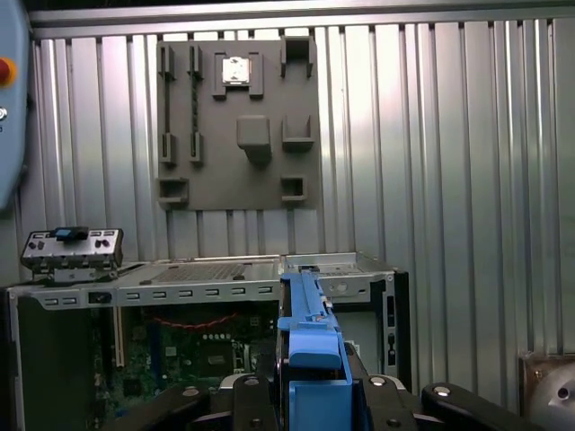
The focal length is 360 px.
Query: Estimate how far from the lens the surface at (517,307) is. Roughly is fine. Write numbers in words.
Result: four hundred seventy-six millimetres
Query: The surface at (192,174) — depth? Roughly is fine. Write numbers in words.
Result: four hundred fifty-six millimetres
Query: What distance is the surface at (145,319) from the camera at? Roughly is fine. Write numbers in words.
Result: four hundred forty-eight millimetres
